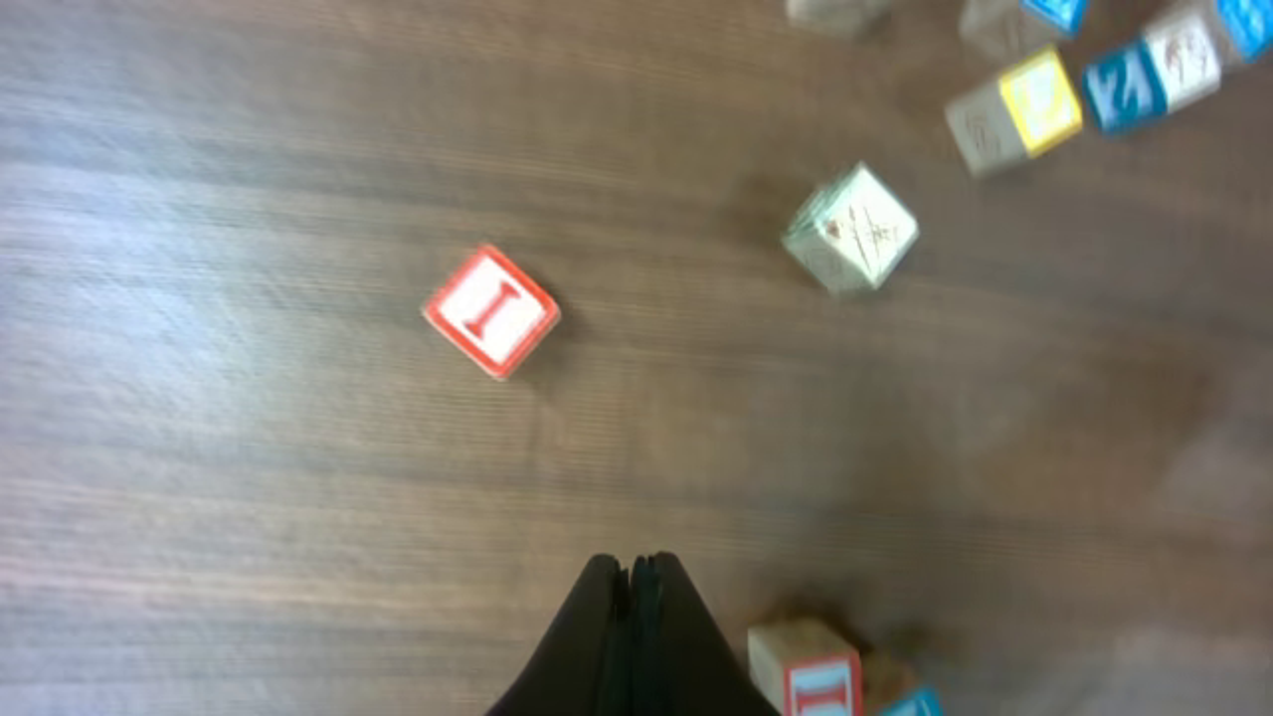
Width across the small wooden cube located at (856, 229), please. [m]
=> around 0.039 m
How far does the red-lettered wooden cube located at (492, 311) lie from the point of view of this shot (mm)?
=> around 201 mm
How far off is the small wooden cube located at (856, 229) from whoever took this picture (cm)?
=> around 22.5 cm
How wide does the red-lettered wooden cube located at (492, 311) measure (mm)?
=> around 32 mm
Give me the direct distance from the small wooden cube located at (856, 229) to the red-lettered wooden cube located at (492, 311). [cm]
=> around 12.7 cm
